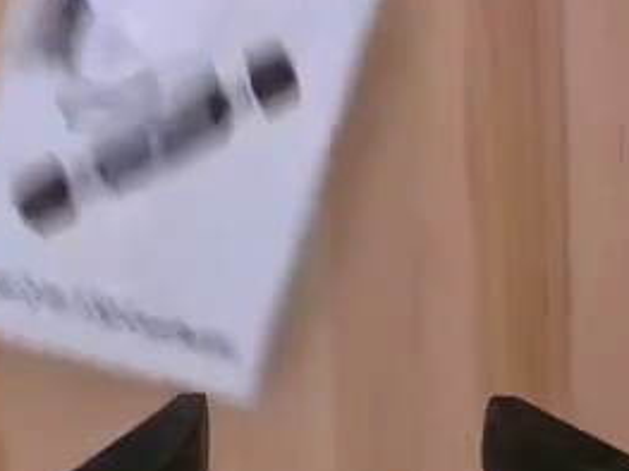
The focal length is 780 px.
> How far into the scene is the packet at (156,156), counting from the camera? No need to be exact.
0.19m.
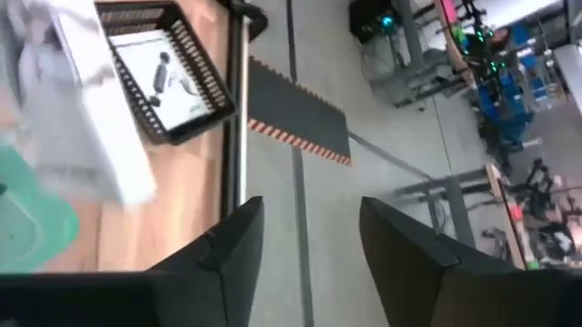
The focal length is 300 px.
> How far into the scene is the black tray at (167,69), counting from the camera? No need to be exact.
0.35m.
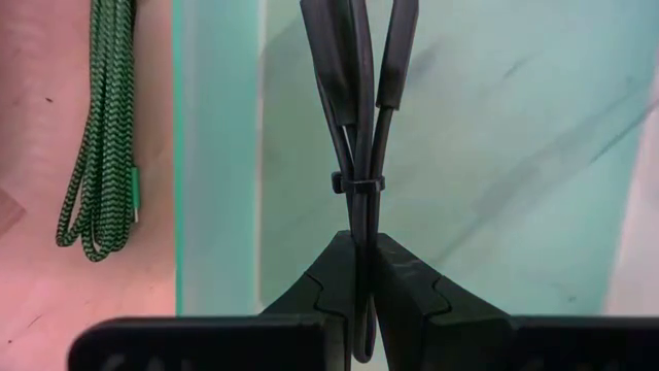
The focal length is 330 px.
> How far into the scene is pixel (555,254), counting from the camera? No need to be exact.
0.15m.
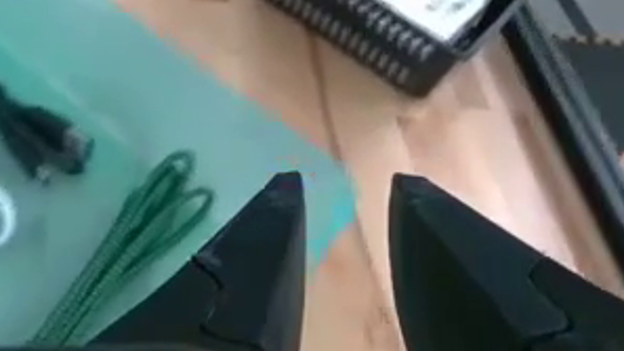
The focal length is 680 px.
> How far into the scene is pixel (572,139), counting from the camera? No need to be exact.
0.39m.
